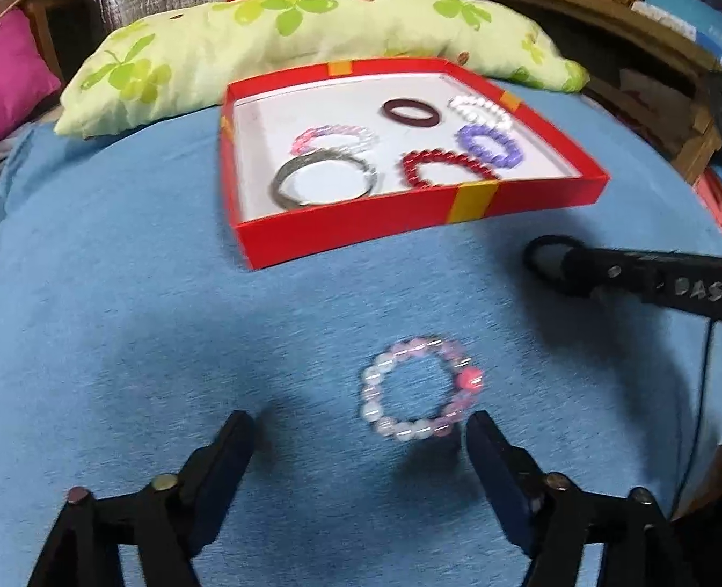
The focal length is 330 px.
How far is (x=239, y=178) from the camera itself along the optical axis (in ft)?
0.687

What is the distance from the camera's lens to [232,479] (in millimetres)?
83

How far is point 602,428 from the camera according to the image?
0.119m

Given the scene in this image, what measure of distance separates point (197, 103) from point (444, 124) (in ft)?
0.909

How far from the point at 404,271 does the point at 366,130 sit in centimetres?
14.5

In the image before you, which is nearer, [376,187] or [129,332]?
[129,332]

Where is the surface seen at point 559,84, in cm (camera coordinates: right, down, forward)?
(33.6, -37.1, 40.5)

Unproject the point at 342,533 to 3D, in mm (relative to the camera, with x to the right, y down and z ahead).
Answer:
(-7, 90, 101)

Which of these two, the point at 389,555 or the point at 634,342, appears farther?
the point at 634,342

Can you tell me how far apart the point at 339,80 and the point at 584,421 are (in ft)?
1.276

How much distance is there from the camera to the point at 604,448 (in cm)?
11.4

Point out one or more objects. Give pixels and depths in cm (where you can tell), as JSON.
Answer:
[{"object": "blue cloth", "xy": [116, 309], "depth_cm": 15.4}, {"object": "pink-and-clear beaded bracelet", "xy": [420, 387]}]

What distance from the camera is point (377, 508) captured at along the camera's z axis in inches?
4.18

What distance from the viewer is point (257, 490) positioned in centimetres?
10.8

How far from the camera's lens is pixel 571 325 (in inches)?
5.89

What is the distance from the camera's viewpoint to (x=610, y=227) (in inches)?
7.87

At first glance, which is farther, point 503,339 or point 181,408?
point 503,339

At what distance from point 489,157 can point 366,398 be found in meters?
0.196
